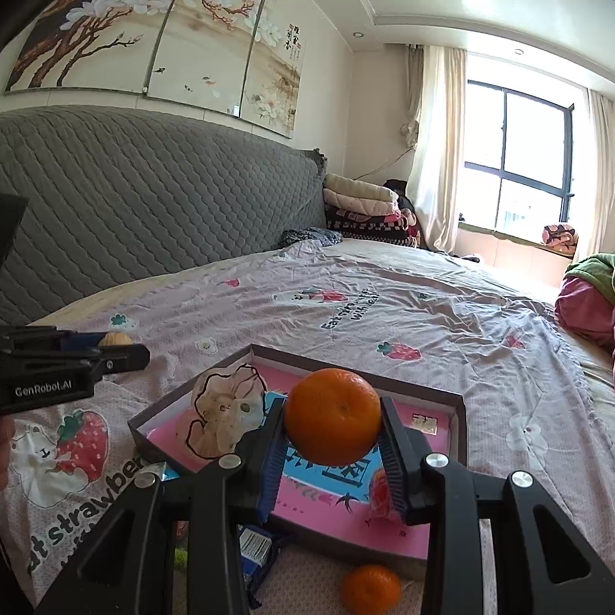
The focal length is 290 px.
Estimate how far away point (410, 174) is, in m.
2.372
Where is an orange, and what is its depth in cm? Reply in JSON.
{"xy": [333, 415], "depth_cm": 9.5}
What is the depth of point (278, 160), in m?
1.307
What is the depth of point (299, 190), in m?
1.516
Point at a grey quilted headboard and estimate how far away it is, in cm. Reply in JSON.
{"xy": [133, 195], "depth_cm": 63.0}
